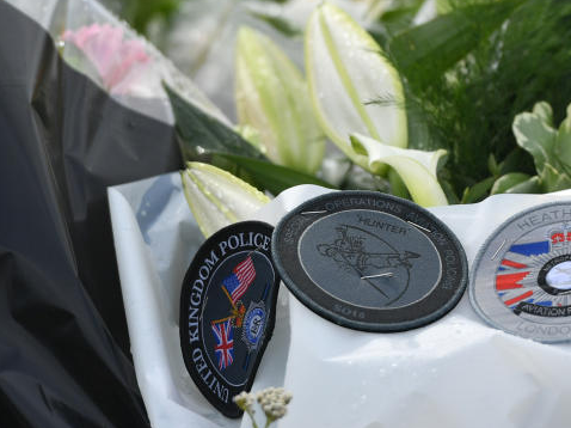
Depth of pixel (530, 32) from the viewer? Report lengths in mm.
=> 804 mm, roughly.
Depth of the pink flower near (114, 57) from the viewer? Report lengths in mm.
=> 814 mm, roughly.
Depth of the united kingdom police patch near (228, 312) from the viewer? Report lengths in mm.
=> 683 mm, roughly.
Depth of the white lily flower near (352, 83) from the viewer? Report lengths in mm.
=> 786 mm, roughly.
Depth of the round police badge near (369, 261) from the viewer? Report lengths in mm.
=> 670 mm, roughly.
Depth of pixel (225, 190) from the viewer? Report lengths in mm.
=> 728 mm, roughly.
